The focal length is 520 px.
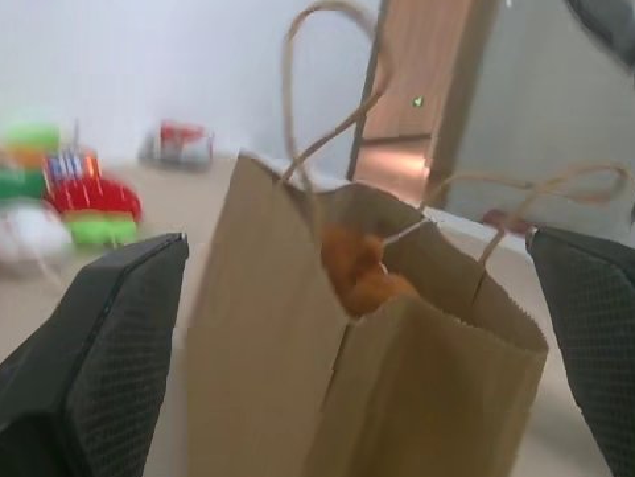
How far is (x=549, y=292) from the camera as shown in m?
0.096

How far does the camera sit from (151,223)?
1.884ft

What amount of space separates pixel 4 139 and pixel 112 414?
652mm

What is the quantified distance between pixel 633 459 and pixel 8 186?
21.09 inches

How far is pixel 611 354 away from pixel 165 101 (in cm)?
81.6

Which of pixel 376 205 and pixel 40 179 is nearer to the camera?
pixel 376 205

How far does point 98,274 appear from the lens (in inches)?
2.97

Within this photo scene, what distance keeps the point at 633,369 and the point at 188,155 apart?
768 millimetres

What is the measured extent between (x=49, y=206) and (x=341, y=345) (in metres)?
0.423

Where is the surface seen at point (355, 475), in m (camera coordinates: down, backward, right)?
(0.077, -0.170, 0.013)

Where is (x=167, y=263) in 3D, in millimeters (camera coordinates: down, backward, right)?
(4, -91, -26)

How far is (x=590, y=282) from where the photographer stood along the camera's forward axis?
8.1 centimetres

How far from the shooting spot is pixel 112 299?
2.74 inches

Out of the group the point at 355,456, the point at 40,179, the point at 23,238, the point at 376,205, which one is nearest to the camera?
the point at 355,456

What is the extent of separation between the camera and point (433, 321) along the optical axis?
16.0cm

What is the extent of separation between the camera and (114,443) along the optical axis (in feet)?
0.219

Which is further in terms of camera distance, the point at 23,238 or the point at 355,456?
the point at 23,238

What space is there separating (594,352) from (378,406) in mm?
96

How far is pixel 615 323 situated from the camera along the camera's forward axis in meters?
0.074

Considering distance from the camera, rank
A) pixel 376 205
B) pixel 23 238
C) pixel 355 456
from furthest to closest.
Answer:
1. pixel 23 238
2. pixel 376 205
3. pixel 355 456

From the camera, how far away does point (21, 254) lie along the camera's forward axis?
0.403 m

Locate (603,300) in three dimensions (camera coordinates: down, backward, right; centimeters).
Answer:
(0.9, -7.7, 4.3)
